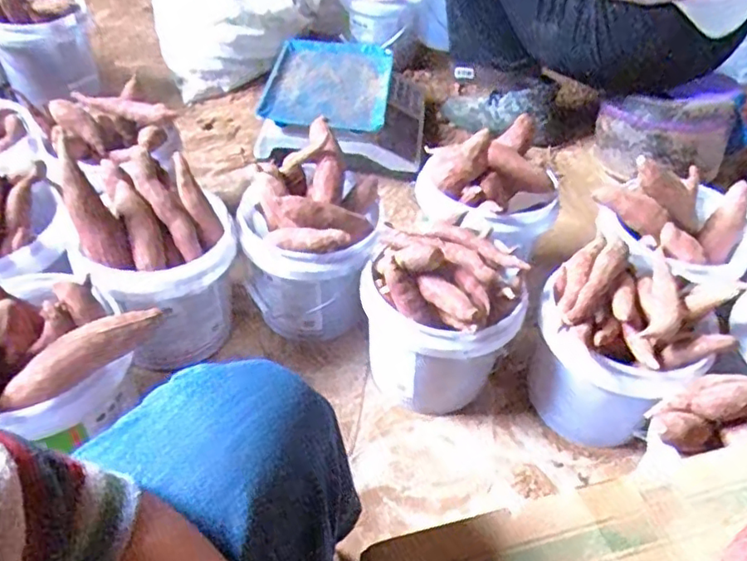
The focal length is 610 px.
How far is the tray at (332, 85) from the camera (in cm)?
121.0
